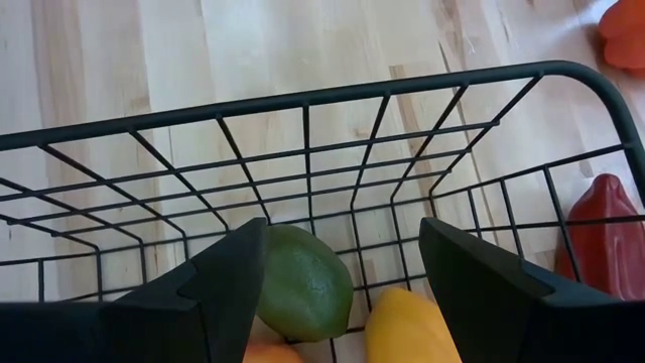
[request] How should I move, left or right, to get my gripper in line with the red pepper @ column 600, row 237?
[reply] right
[request] if the hand moves 6 inches straight ahead, does it still fall short of the red pepper @ column 600, row 237
Yes or no?
[reply] no
